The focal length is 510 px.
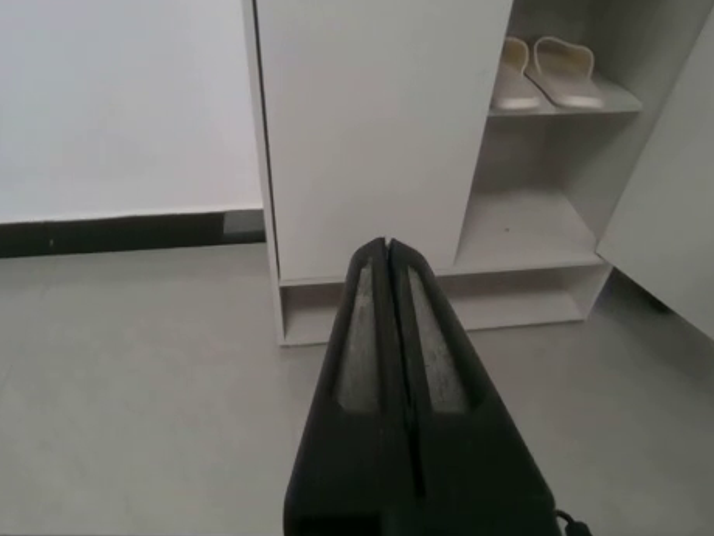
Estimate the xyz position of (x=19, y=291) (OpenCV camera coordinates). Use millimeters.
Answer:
(-605, 42, 903)

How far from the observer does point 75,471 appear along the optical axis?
26.99 inches

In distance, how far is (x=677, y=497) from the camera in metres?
0.701

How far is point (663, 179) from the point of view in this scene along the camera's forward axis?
0.683 m

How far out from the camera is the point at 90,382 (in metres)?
0.779

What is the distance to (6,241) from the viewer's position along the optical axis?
0.929 m

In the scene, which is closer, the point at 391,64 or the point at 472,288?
the point at 391,64

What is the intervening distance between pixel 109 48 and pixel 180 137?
0.164 meters

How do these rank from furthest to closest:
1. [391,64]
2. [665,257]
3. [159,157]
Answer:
1. [159,157]
2. [665,257]
3. [391,64]

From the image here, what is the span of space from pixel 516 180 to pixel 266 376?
0.567m

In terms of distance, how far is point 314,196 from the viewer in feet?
2.053

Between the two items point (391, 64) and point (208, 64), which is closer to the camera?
point (391, 64)

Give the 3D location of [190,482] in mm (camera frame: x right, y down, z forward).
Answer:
(-227, 291, 685)

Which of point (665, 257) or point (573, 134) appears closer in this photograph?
point (665, 257)

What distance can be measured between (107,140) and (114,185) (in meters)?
0.086

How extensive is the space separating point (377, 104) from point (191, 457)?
1.740ft

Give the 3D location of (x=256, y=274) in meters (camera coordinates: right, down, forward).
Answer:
(-0.185, 0.011, 0.949)

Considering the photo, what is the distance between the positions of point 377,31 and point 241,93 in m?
0.378

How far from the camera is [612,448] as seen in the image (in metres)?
0.743

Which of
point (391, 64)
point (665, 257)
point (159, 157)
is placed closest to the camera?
point (391, 64)

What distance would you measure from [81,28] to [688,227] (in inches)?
34.58

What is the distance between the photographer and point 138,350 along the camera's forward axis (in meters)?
0.824

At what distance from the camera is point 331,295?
2.885ft
